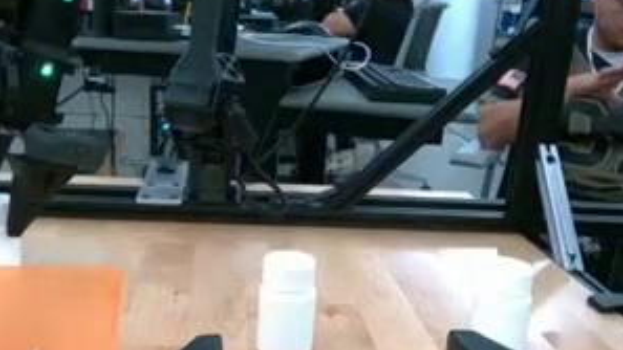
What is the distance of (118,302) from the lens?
0.411m

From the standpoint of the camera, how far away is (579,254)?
686 mm

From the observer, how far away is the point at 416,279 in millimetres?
626

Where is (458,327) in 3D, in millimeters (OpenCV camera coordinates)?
(116, 122, 539)

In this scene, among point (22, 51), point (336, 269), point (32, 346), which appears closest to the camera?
point (32, 346)

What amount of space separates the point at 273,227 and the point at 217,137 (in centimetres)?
11.4

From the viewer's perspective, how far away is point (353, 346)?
49.1cm

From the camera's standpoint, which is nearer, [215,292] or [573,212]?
[215,292]

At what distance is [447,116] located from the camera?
29.86 inches

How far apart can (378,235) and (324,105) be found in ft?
1.451

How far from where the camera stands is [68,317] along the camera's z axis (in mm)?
401

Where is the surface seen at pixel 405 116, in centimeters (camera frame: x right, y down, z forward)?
(14.9, -9.2, 111.6)

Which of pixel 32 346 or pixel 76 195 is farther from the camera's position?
pixel 76 195

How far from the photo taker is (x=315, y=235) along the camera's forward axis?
0.715m

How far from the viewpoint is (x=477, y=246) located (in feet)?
2.368

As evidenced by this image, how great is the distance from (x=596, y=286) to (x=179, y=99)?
17.54 inches

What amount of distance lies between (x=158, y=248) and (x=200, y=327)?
17.0 cm

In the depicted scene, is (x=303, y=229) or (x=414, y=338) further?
(x=303, y=229)

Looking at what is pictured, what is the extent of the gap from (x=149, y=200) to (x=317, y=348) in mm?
320

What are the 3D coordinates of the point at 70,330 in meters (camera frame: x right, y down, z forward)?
(-0.148, 0.095, 0.400)

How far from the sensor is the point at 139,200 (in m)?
0.726

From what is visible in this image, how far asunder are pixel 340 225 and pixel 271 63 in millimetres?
462

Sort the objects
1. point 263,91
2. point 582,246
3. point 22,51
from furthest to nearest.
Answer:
point 263,91, point 582,246, point 22,51
